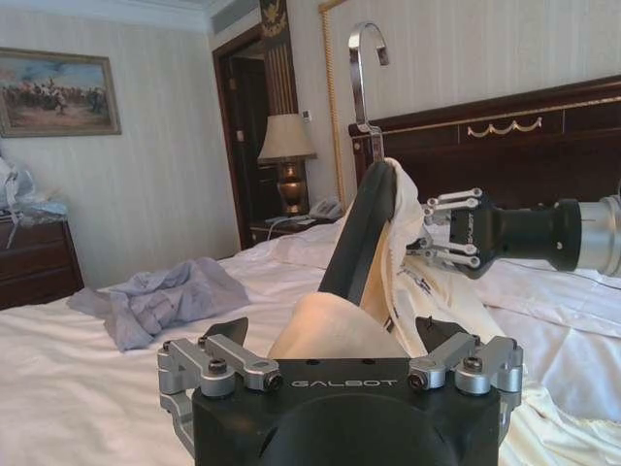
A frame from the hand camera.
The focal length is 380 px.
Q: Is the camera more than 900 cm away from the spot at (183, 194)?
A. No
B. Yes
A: A.
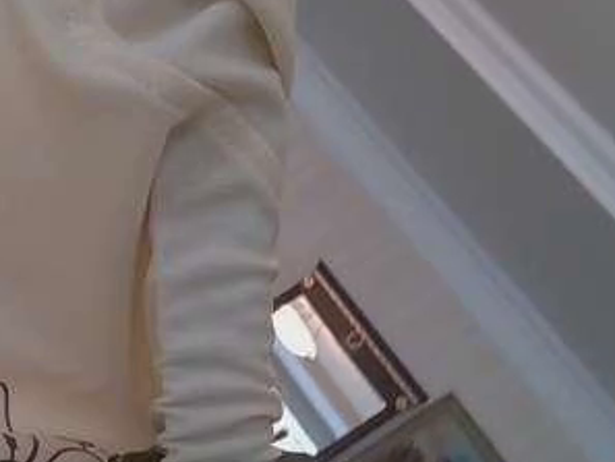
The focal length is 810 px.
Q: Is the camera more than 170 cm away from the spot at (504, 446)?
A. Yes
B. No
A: A.
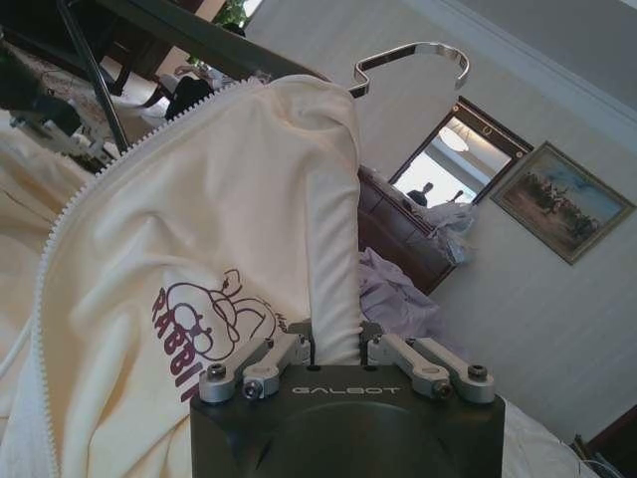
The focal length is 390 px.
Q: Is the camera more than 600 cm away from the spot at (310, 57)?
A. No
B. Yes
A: A.
